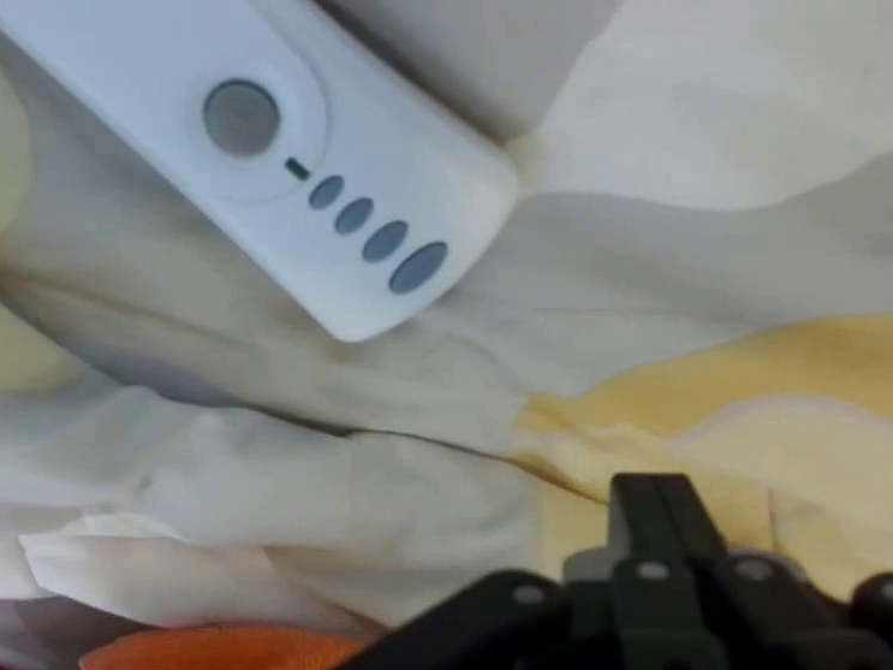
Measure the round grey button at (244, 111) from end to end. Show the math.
Physical size ≈ 1.5 cm
Edge pixels: (220, 149), (261, 87)
Size in pixels = √((261 - 220)² + (149 - 87)²) = 74 px
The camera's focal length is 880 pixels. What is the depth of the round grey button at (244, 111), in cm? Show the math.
Depth = focal length · physical size / size in pixels = 880 · 1.5 / 74 = 17.8 cm
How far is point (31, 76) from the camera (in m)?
0.180
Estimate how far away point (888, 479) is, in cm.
26.7
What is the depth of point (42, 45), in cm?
16.7
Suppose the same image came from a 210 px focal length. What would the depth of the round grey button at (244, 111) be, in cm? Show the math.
Depth = focal length · physical size / size in pixels = 210 · 1.5 / 74 = 4.3 cm
